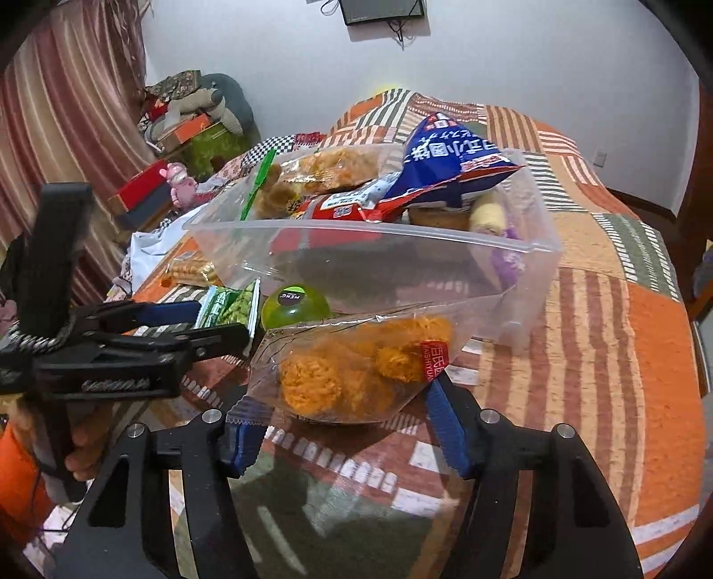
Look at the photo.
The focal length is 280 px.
Question: Need the closer of the bin at (379,263) and the spot at pixel (223,292) to the camera.
Answer: the bin at (379,263)

Question: What's the distance to the spot at pixel (408,391) from the camera position in cm? Round it.
Answer: 9 cm

Question: depth of the spot at pixel (174,143)
[cm] Round it.
Answer: 113 cm

Question: What's the depth to the spot at pixel (501,268) in cm? Round it.
Answer: 11 cm

